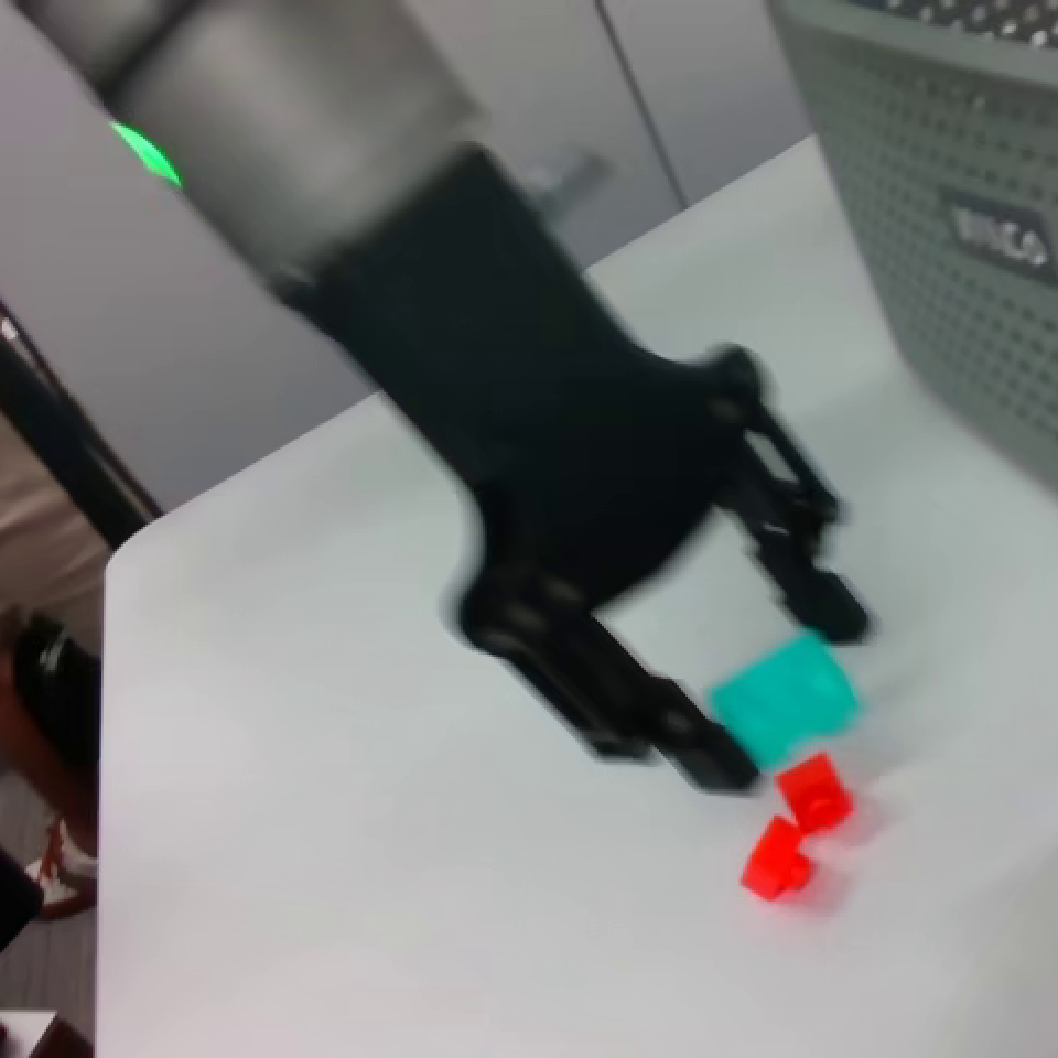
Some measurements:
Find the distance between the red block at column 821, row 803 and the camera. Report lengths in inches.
13.9 in
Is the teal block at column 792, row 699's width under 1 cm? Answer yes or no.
no
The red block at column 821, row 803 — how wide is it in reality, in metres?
0.015 m
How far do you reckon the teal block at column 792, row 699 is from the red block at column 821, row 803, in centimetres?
3.2 cm
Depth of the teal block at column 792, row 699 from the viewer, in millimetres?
342 mm
